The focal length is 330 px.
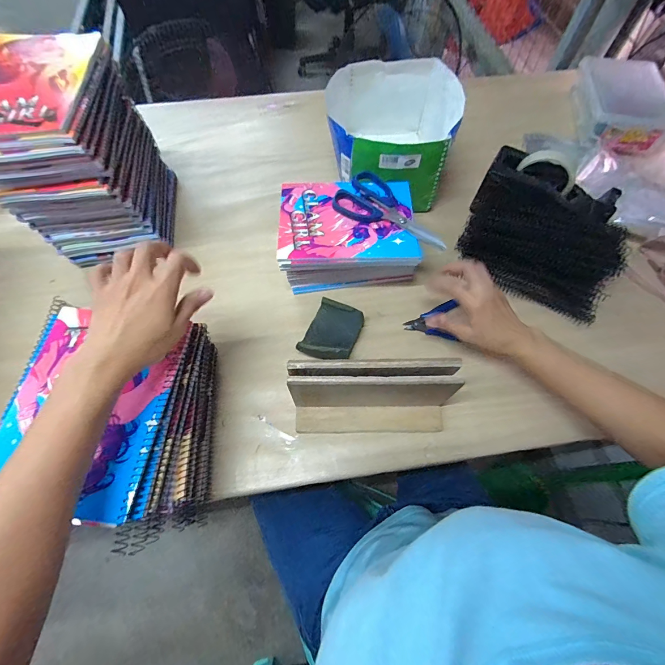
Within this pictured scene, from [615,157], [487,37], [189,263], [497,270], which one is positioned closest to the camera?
[189,263]

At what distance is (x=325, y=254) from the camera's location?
0.46 metres

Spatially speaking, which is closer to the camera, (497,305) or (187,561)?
(497,305)

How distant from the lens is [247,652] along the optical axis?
1056mm

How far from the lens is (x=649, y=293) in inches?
21.89

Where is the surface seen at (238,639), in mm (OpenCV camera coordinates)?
(-308, 1009, 1071)

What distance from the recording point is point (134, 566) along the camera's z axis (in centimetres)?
114.5

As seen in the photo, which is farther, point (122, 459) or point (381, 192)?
point (381, 192)

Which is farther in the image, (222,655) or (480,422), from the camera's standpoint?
(222,655)

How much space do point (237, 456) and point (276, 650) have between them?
42.29 inches

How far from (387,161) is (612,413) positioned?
45.2 centimetres

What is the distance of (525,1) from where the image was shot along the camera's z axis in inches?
43.31

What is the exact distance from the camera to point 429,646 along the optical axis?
18.6cm

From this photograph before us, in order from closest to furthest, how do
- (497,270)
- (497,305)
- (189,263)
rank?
(189,263) → (497,305) → (497,270)

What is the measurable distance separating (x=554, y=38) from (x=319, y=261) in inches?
45.22

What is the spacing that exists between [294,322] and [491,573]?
38.0 centimetres

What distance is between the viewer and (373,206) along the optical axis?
1.596ft

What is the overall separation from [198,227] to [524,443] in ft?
2.11

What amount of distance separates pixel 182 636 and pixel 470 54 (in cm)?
251.0

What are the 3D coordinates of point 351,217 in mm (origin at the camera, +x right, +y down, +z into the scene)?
(28, -171, 486)

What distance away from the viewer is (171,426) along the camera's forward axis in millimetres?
329

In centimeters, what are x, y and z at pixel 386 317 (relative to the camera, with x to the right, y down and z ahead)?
(8.6, -2.4, 52.3)

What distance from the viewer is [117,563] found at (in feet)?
3.76
